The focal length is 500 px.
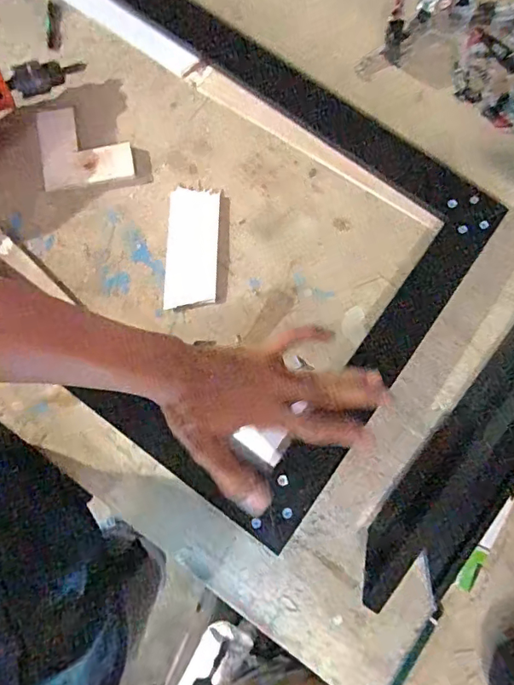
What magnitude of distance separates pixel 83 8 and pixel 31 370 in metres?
0.438

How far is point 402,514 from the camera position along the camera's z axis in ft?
1.471

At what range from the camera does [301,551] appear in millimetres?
467

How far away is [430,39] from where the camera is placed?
1.669ft

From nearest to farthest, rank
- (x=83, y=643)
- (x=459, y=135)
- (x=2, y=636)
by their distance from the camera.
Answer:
(x=2, y=636)
(x=83, y=643)
(x=459, y=135)

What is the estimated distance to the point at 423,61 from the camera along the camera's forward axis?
0.512 m

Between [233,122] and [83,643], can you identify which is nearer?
[83,643]

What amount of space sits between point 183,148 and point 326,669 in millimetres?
504

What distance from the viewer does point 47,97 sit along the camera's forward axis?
518 millimetres

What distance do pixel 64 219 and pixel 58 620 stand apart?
353 mm

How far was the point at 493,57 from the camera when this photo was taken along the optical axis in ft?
1.580

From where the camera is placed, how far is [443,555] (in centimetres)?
43.2

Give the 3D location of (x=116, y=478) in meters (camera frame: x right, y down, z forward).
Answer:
(-0.126, 0.120, 0.478)

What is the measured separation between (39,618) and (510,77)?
65.5 centimetres

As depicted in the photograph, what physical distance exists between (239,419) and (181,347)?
7.6 centimetres

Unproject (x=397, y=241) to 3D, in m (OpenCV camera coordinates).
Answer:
(0.143, -0.104, 0.496)

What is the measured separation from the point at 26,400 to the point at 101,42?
396mm

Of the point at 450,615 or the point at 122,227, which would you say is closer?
the point at 450,615

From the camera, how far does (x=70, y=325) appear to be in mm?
364

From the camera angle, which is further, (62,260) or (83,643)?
(62,260)

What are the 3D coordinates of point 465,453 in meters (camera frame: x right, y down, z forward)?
(0.187, 0.097, 0.451)

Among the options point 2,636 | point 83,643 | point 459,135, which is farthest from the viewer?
point 459,135

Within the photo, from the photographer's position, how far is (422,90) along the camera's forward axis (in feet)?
1.677
